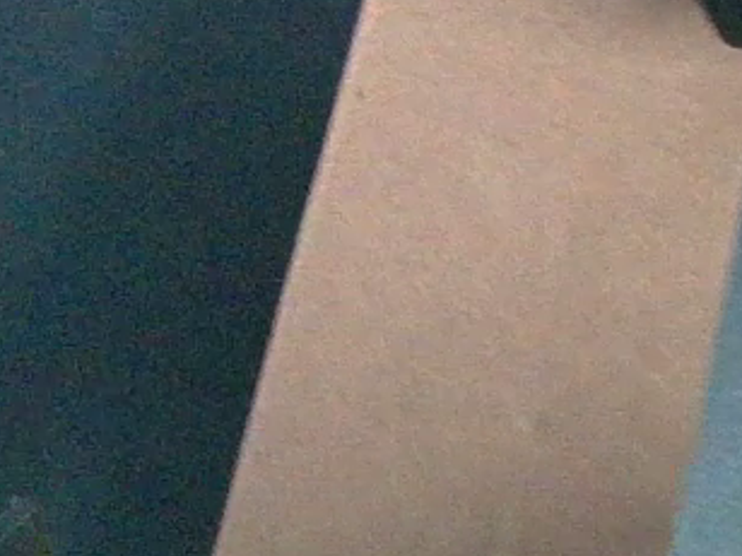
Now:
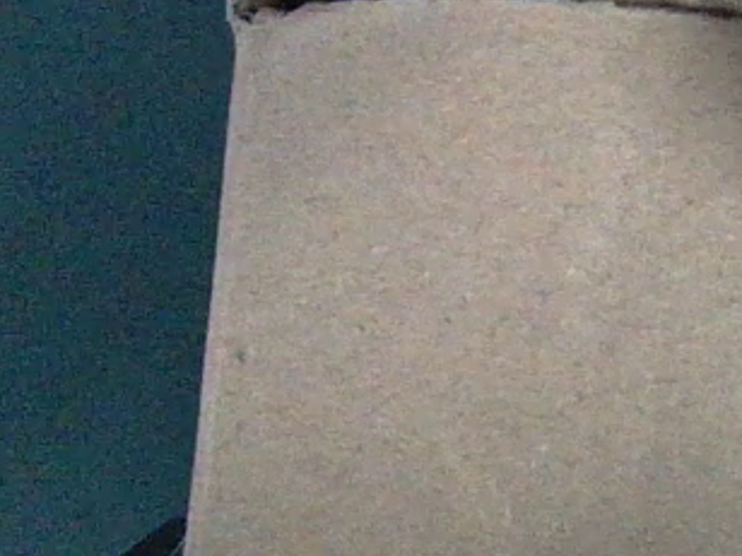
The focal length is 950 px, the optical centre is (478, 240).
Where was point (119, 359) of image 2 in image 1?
[144, 327]
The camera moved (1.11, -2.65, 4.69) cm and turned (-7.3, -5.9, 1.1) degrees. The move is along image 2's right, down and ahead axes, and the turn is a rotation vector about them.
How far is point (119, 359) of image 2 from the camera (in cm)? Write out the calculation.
Match in image 1: (144, 327)
Lens distortion: small
With the camera's turn undone = (144, 327) rotated by (7.3, 5.9, -1.1) degrees = (252, 210)
Parallax in y = 210 - 359 = -149 px
Pixels from centre = 210 - 240 = -30 px
Depth = (focal length * move down - pixels from centre * move ahead) / parallax = (950 * (-2.65) - (-30) * 4.69) / (-149) = (-2517.5 - (-140.7)) / (-149) = -2376.8 / (-149) = 16.0 cm
